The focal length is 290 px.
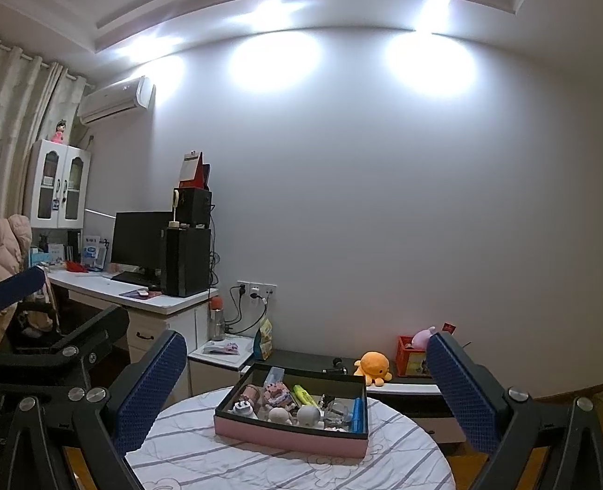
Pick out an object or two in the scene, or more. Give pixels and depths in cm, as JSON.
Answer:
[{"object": "red box", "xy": [410, 356], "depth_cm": 130.6}, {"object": "yellow marker", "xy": [302, 395], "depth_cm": 59.1}, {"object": "desk", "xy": [104, 287], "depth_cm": 139.8}, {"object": "blue pen", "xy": [359, 412], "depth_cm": 50.5}, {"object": "monitor", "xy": [140, 241], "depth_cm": 164.4}, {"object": "orange plush", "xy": [373, 367], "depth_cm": 125.8}]

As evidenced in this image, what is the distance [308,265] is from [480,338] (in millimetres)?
1147

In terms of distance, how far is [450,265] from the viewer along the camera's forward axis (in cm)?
146.9

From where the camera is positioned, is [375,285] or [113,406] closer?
[113,406]

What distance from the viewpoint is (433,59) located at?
146.0cm

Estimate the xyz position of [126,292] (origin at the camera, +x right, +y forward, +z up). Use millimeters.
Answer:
(-972, 1368, -257)

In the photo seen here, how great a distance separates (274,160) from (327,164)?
1.031 ft

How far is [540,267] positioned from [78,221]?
3.53 meters

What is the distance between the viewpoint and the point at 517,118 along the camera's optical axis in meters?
1.36

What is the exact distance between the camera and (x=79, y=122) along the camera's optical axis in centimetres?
204.0

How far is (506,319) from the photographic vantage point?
54.83 inches

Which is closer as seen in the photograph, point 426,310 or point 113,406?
point 113,406

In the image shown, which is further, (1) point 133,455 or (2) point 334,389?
(2) point 334,389

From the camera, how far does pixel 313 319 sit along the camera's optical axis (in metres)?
1.61

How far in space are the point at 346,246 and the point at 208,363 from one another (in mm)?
965

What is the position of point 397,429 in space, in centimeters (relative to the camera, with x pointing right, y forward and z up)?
(19.4, 47.2, -37.3)

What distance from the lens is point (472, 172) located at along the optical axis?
1.44 metres

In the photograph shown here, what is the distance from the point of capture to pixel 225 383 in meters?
1.30
